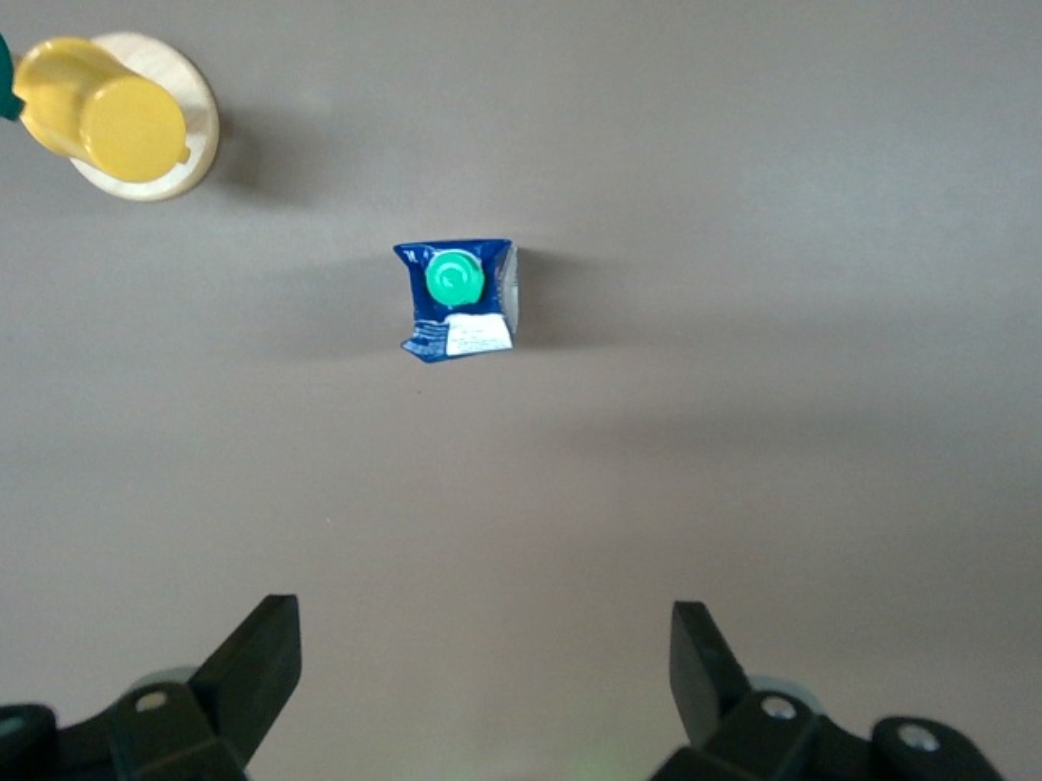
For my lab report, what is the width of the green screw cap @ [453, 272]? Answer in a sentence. The real-world width of the green screw cap @ [453, 272] is close to 3.4 centimeters.
